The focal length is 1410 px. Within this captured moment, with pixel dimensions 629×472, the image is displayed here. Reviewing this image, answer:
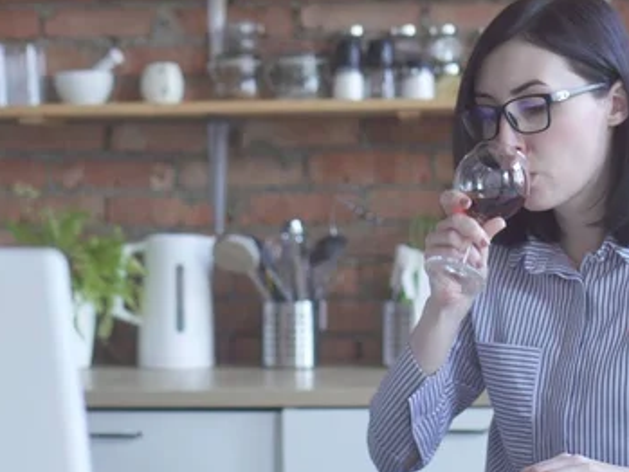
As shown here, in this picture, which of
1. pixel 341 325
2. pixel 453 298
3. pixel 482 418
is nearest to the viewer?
pixel 453 298

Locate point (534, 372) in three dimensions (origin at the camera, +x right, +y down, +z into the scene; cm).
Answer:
(27, 17, 176)

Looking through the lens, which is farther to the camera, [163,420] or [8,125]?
[8,125]

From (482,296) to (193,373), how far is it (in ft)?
4.00

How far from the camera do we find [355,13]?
127 inches

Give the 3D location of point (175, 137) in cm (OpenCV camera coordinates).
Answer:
(-32, -23, 327)

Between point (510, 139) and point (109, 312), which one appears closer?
point (510, 139)

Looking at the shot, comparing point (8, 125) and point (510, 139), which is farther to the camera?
point (8, 125)

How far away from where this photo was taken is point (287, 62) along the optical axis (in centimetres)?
307

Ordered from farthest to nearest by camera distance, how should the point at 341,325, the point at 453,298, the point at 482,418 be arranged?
the point at 341,325
the point at 482,418
the point at 453,298

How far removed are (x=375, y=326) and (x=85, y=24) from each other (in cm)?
97

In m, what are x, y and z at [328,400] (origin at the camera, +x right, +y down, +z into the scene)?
(0.03, 0.31, 2.69)

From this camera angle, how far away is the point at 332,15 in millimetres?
3228

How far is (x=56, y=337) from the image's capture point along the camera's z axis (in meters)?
0.82

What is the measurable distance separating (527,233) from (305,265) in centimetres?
123

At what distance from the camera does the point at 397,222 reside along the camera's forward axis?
322cm

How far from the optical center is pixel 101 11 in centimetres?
327

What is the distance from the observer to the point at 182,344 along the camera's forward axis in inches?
119

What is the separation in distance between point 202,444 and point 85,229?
776mm

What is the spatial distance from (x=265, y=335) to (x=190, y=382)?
29 cm

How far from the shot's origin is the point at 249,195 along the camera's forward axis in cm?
326

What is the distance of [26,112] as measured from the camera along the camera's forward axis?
3.05 m

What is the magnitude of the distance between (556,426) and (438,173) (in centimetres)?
154
